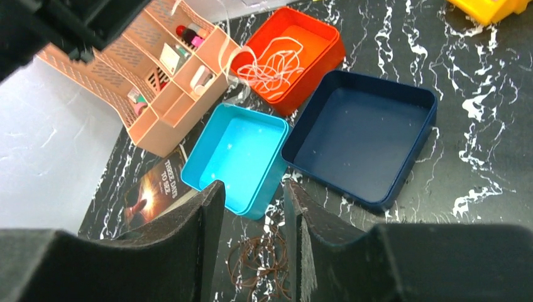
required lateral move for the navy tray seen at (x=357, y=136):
Right.
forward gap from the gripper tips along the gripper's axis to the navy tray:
23.4 cm.
